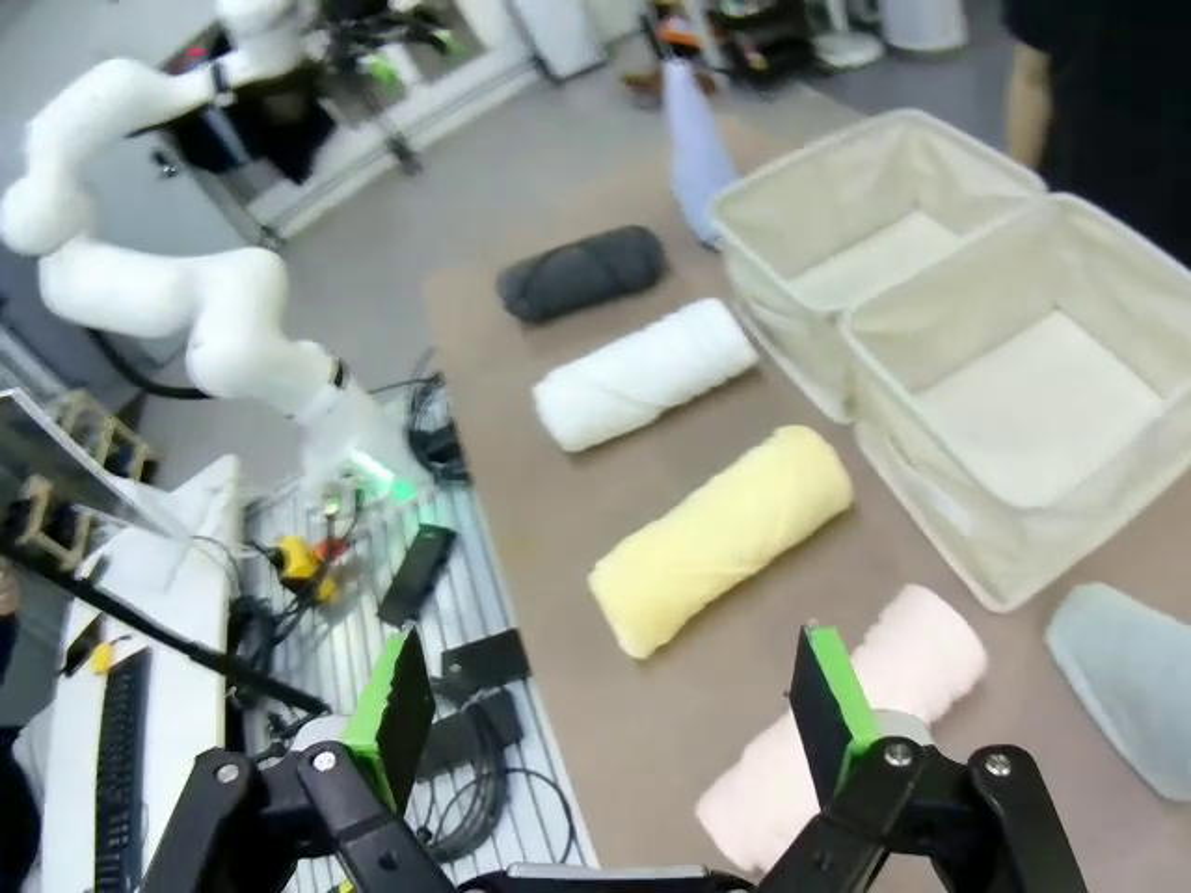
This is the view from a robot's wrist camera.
Operator: If this photo were printed as a transparency, would the yellow roll at (788,484) appear on the right or left when viewed face-down?
A) right B) left
Robot: B
Operator: Scrolling through this picture from its lower end, which of the pink roll at (920,659) or the yellow roll at (788,484) do you come across first?
A) the pink roll B) the yellow roll
Robot: A
